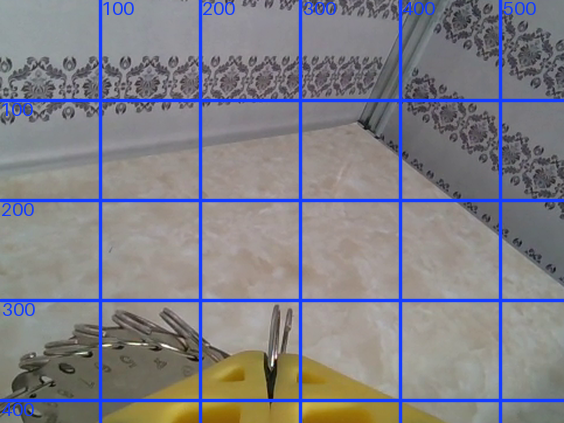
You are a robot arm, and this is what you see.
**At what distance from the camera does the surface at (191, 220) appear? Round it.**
Around 48 centimeters

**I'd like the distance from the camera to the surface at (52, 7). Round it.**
Around 41 centimeters

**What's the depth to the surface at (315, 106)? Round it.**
Around 75 centimeters

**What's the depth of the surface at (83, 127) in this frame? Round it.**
Around 51 centimeters

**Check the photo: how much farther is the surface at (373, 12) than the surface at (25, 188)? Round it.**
Around 26 centimeters

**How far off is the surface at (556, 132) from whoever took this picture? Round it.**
Around 66 centimeters

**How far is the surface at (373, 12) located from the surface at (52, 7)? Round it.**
Around 47 centimeters

